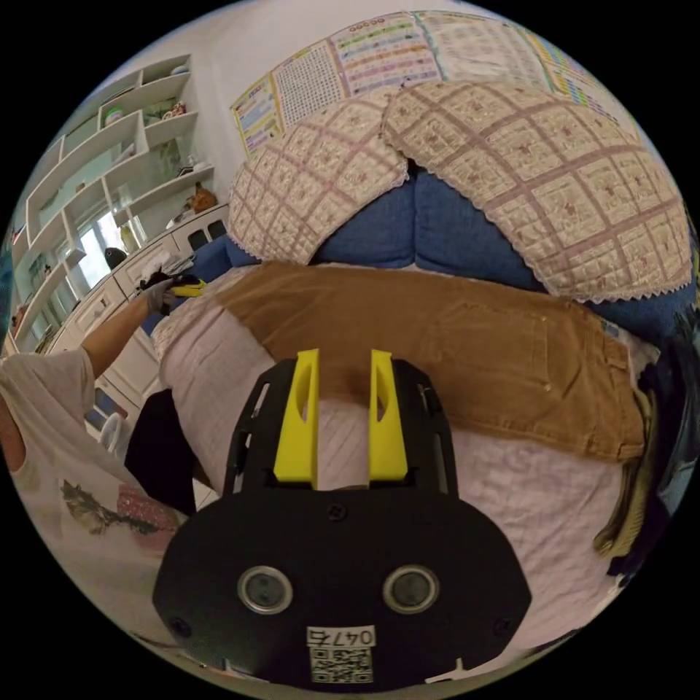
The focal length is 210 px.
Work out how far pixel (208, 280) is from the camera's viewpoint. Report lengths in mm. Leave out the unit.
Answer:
1063
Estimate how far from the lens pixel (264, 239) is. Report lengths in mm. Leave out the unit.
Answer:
790
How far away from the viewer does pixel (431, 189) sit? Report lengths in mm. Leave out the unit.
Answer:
432
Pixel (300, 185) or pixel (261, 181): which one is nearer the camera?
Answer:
pixel (300, 185)
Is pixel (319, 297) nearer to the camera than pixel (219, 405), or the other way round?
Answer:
pixel (219, 405)
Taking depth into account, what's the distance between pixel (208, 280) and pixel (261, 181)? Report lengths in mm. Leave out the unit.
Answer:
677
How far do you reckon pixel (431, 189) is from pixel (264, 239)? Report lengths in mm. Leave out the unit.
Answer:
703
